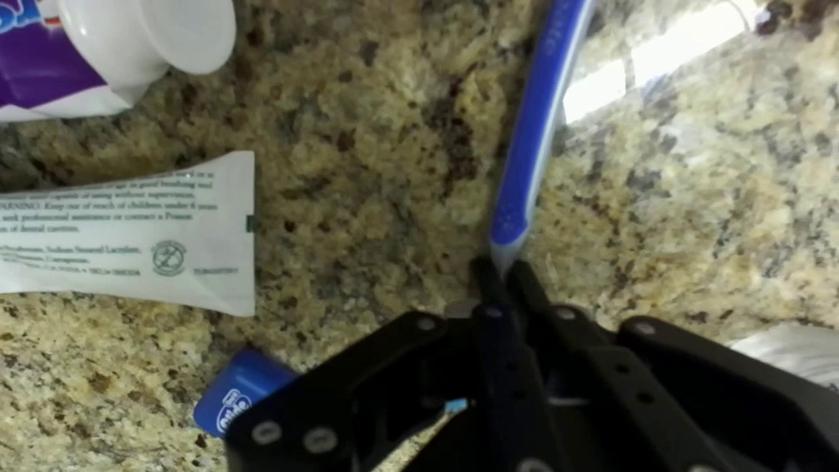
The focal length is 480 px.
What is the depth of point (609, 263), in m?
0.168
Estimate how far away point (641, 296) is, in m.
0.172
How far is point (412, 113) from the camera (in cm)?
15.1
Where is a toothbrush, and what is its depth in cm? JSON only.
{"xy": [539, 130], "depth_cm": 14.2}
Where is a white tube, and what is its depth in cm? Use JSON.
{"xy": [132, 239], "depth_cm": 14.2}
